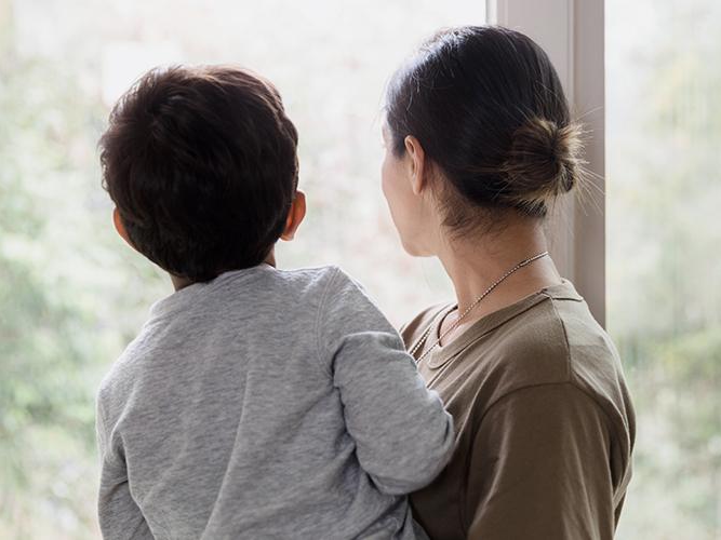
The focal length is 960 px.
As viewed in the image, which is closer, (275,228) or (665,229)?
(275,228)

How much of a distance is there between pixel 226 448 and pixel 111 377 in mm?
185

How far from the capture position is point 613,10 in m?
1.51

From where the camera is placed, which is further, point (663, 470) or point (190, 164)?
point (663, 470)

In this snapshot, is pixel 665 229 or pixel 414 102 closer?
pixel 414 102

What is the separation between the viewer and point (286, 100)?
1.56 metres

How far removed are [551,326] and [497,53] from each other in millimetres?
371

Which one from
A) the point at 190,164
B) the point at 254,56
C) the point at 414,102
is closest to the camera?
the point at 190,164

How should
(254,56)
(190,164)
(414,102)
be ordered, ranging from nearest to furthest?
1. (190,164)
2. (414,102)
3. (254,56)

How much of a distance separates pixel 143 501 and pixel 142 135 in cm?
43

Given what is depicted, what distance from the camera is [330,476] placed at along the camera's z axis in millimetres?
1097

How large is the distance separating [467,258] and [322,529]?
46cm

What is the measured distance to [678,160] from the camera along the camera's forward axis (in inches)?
60.3

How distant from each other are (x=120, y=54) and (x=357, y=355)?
721 mm

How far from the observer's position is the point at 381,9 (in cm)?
156

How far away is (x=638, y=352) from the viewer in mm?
1558

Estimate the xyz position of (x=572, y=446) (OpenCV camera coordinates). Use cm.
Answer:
(25, 21, 112)

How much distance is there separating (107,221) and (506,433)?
752 millimetres

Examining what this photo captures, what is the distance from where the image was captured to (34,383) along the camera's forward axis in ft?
5.00

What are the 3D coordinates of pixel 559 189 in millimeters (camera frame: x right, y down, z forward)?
(270, -109, 1297)

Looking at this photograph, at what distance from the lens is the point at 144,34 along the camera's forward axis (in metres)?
1.51

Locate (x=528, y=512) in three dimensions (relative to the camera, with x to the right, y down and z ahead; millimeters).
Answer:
(194, 281, 1106)

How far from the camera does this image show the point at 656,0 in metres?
1.50
